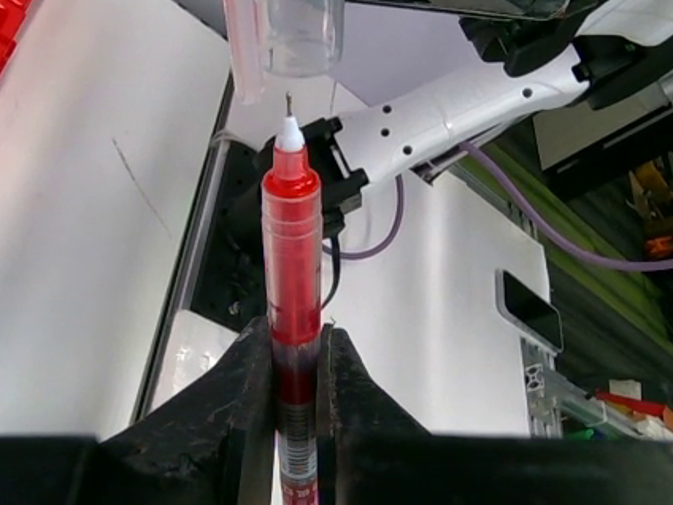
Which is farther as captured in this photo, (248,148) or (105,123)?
(248,148)

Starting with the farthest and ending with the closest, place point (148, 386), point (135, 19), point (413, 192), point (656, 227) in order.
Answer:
point (656, 227) → point (413, 192) → point (135, 19) → point (148, 386)

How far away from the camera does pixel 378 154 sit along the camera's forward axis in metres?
0.476

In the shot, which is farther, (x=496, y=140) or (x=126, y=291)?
(x=496, y=140)

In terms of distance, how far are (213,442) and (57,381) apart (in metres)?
0.391

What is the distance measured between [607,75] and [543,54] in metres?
0.222

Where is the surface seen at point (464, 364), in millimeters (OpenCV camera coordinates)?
(155, 136, 759)

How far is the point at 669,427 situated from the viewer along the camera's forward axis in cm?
96.6

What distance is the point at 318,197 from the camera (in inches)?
4.03

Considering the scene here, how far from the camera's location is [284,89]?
727 mm

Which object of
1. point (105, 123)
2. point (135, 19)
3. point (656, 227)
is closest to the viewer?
point (105, 123)

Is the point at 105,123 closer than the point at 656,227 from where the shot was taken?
Yes

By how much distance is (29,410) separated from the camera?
0.399m

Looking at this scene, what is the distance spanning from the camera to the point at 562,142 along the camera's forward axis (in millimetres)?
3578

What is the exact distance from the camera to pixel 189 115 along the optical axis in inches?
24.20

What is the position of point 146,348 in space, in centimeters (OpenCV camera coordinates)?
(-14.7, 7.4, 47.7)

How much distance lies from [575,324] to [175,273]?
9.478 ft

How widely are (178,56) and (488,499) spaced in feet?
2.182

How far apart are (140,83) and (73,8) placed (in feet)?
0.286

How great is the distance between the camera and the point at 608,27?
378 mm

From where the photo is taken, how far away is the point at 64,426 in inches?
16.15

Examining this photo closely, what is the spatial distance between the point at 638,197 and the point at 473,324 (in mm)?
4153

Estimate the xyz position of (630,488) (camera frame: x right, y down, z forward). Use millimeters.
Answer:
(15, 12, 32)
